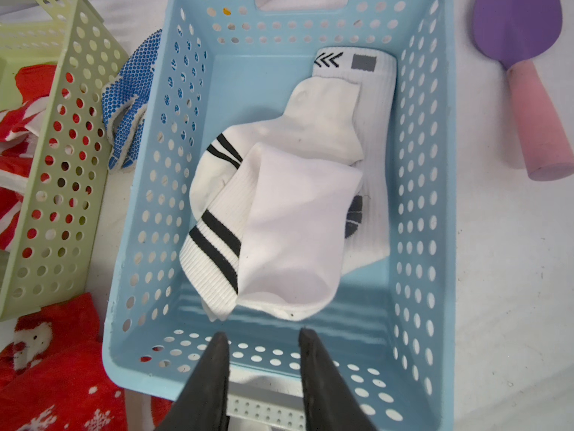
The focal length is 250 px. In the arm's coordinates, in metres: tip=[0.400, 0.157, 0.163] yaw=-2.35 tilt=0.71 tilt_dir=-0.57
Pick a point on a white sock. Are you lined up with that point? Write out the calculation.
White sock: at (362, 66)
Spot straight below the gripper: (280, 315)
Error right in the image ≈ 0.072 m
Error up in the image ≈ 0.199 m
Image right, in the arm's axes = (cos(yaw), sin(yaw)) = (cos(-2.35), sin(-2.35)) = (-0.703, -0.711)
Image up, in the arm's axes = (-sin(yaw), cos(yaw)) = (0.711, -0.703)
Move = error right * image right + error up * image up = 0.072 * (-0.703, -0.711) + 0.199 * (0.711, -0.703) = (0.091, -0.191) m
New position = tip + move = (0.400, 0.157) + (0.091, -0.191) = (0.491, -0.034) m
Length of the move = sqrt(0.091^2 + (-0.191)^2) = 0.212 m
Lined up (within 0.02 m)? 0.212 >= 0.02, so no
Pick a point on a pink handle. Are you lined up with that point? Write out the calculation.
Pink handle: at (547, 150)
Spot straight below the gripper: (280, 315)
Error right in the image ≈ 0.195 m
Error up in the image ≈ 0.107 m
Image right, in the arm's axes = (cos(yaw), sin(yaw)) = (cos(-2.35), sin(-2.35)) = (-0.703, -0.711)
Image up, in the arm's axes = (-sin(yaw), cos(yaw)) = (0.711, -0.703)
Move = error right * image right + error up * image up = 0.195 * (-0.703, -0.711) + 0.107 * (0.711, -0.703) = (-0.061, -0.214) m
New position = tip + move = (0.400, 0.157) + (-0.061, -0.214) = (0.339, -0.057) m
Length of the move = sqrt((-0.061)^2 + (-0.214)^2) = 0.223 m
Lined up (within 0.02 m)? 0.223 >= 0.02, so no
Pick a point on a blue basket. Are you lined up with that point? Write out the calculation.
Blue basket: at (384, 326)
Spot straight below the gripper: (280, 315)
Error right in the image ≈ 0.080 m
Error up in the image ≈ -0.020 m
Image right, in the arm's axes = (cos(yaw), sin(yaw)) = (cos(-2.35), sin(-2.35)) = (-0.703, -0.711)
Image up, in the arm's axes = (-sin(yaw), cos(yaw)) = (0.711, -0.703)
Move = error right * image right + error up * image up = 0.080 * (-0.703, -0.711) + (-0.020) * (0.711, -0.703) = (-0.070, -0.043) m
New position = tip + move = (0.400, 0.157) + (-0.070, -0.043) = (0.330, 0.114) m
Length of the move = sqrt((-0.070)^2 + (-0.043)^2) = 0.082 m
Lined up (within 0.02 m)? 0.082 >= 0.02, so no
